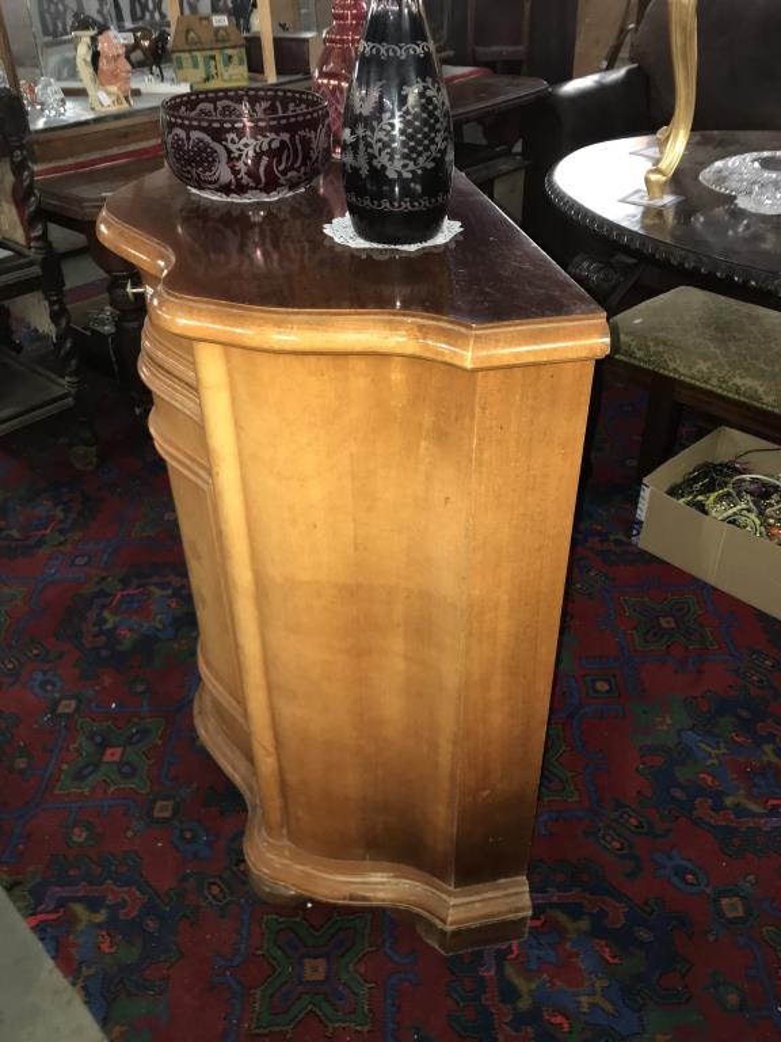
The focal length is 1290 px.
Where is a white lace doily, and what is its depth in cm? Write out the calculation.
Position in the image: (359, 243)
Edges: (326, 234), (454, 238)
Apparent size = sqrt((454 - 326)^2 + (238 - 234)^2) = 128 px
Real size ≈ 13.7 cm
Distance from the camera = focal length * real size / apparent size = 1290 * 13.7 / 128 = 138.1 cm
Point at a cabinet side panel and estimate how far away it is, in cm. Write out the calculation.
Position in the image: (361, 592)
Edges: (345, 360), (377, 856)
Apparent size = sqrt((377 - 345)^2 + (856 - 360)^2) = 497 px
Real size ≈ 52.8 cm
Distance from the camera = focal length * real size / apparent size = 1290 * 52.8 / 497 = 137.0 cm
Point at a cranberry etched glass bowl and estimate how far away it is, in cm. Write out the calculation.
Position in the image: (246, 141)
Edges: (163, 140), (330, 141)
Apparent size = sqrt((330 - 163)^2 + (141 - 140)^2) = 167 px
Real size ≈ 18.4 cm
Distance from the camera = focal length * real size / apparent size = 1290 * 18.4 / 167 = 142.1 cm
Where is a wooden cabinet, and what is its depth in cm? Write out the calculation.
Position in the image: (370, 536)
Edges: (327, 172), (430, 938)
Apparent size = sqrt((430 - 327)^2 + (938 - 172)^2) = 773 px
Real size ≈ 81.1 cm
Distance from the camera = focal length * real size / apparent size = 1290 * 81.1 / 773 = 135.3 cm
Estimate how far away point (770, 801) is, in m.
1.834
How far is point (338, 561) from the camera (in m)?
1.355
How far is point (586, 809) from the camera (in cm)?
182.8
